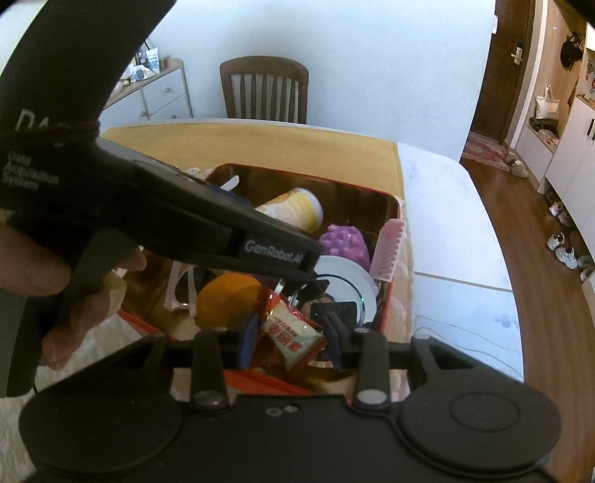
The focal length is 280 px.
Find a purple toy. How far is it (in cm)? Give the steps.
Location: (344, 242)
Endpoints: (323, 234), (368, 252)
Span in the image = sqrt((368 - 323)^2 + (252 - 234)^2) = 48 px
Real span ≈ 3.8 cm
Depth = focal length * real span / span in the image = 280 * 3.8 / 48 = 22.2 cm
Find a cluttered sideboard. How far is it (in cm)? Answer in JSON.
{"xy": [160, 98], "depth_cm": 92.4}
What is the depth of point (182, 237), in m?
0.07
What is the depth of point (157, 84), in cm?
87.8
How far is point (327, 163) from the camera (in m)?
0.38
